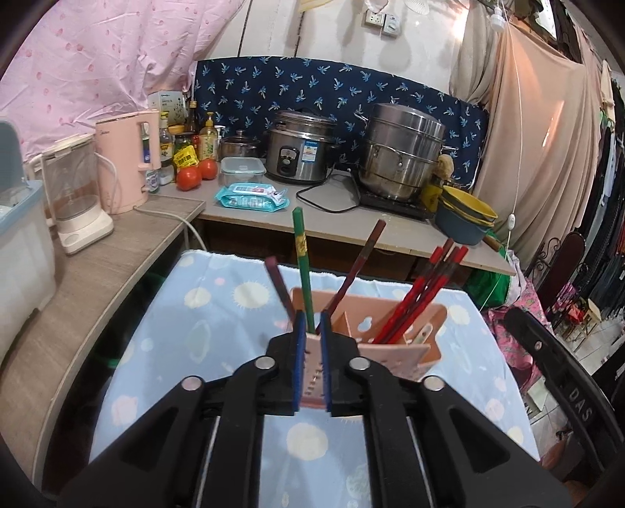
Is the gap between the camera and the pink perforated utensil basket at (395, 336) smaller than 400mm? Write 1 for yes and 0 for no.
1
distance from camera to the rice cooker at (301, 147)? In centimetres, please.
76cm
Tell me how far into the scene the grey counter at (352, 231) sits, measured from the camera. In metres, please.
0.64m
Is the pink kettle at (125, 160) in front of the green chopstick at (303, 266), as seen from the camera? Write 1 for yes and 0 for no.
0
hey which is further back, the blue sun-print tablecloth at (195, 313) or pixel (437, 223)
pixel (437, 223)
